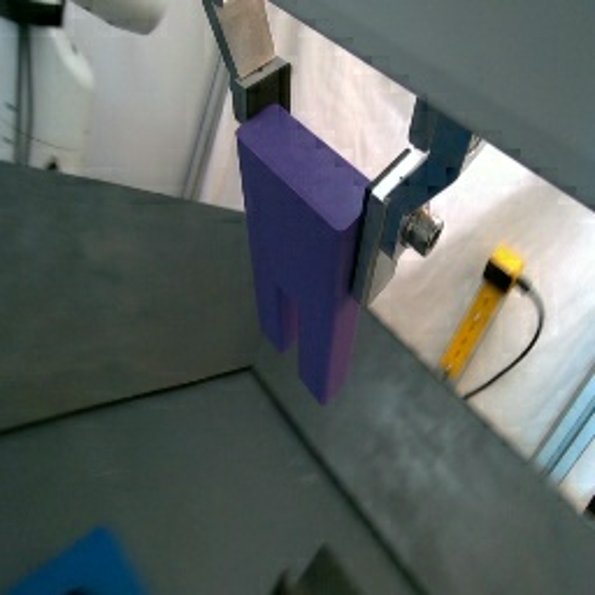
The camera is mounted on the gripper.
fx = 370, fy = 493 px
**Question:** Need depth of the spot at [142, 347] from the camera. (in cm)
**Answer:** 47.3cm.

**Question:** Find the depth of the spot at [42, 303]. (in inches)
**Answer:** 15.2in.

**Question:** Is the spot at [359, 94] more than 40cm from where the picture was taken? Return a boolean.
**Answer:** True

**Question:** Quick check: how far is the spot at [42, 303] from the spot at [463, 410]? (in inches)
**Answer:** 22.3in.

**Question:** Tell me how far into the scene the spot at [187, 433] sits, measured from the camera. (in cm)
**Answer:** 46.9cm.

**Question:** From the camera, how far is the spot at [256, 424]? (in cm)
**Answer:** 54.5cm.

